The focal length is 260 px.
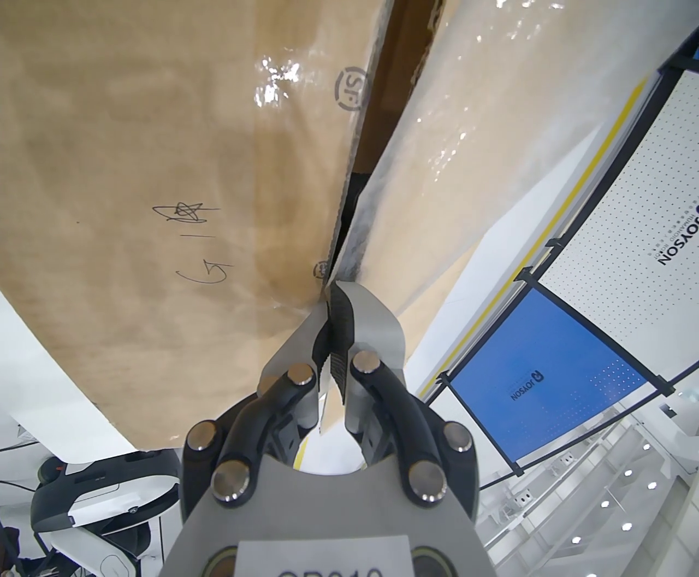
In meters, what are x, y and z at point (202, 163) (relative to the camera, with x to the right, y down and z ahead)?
(-0.043, -0.039, 0.080)

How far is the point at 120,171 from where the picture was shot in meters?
0.074

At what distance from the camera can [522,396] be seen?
216.8 cm

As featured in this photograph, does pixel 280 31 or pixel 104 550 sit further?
pixel 104 550

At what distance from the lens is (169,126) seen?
7.1 cm

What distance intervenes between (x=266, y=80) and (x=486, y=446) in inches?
128.50

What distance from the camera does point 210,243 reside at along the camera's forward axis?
9.7cm

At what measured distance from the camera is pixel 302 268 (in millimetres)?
116

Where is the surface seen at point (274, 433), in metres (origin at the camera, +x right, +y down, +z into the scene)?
(-0.017, 0.037, 0.069)

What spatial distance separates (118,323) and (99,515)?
1.699 meters

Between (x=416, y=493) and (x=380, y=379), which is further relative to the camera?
(x=380, y=379)

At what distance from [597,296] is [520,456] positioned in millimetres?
1524

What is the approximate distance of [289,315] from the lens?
0.132 m

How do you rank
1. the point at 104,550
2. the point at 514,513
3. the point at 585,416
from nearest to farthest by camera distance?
the point at 104,550, the point at 585,416, the point at 514,513

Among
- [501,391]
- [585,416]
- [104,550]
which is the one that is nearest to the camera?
[104,550]

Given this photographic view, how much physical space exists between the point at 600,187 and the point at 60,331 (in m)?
2.399

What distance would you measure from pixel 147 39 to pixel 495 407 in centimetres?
302.2

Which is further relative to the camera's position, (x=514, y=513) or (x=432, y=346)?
(x=514, y=513)

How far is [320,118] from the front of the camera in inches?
3.17

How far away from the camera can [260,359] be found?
0.483 ft

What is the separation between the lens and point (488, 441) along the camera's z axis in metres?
2.508

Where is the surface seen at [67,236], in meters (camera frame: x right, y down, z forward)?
(-0.088, -0.017, 0.080)

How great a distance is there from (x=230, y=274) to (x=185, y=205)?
0.032 metres
